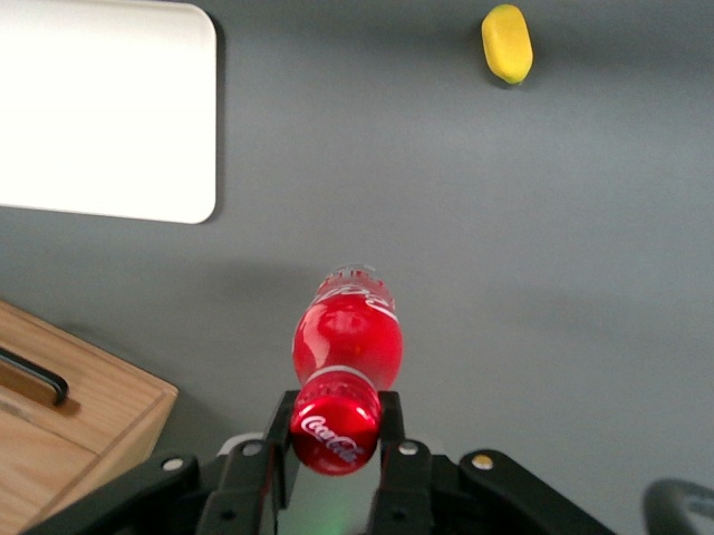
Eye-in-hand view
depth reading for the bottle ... 0.177 metres
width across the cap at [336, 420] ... 0.026 metres
